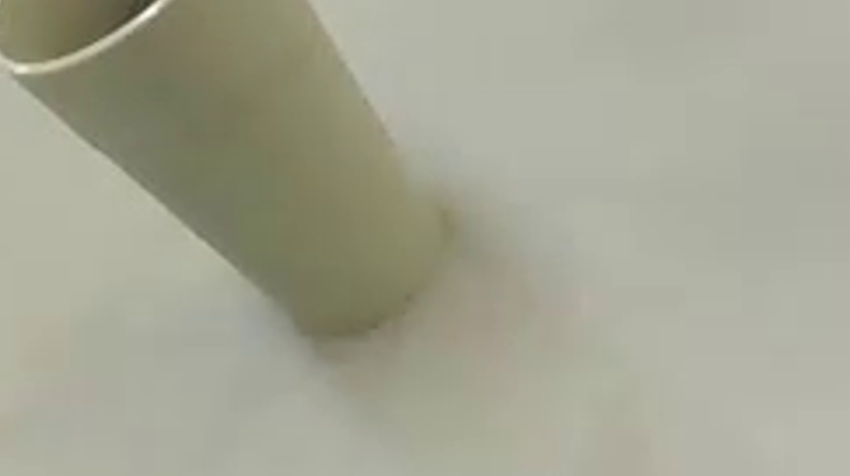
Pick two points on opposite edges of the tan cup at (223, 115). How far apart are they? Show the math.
Actual size ≈ 7.1 cm
Edges: (130, 178), (331, 44)
Apparent size = √((331 - 130)² + (178 - 44)²) = 242 px
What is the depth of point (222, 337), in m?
0.47
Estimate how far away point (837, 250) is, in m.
0.37
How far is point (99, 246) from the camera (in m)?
0.53
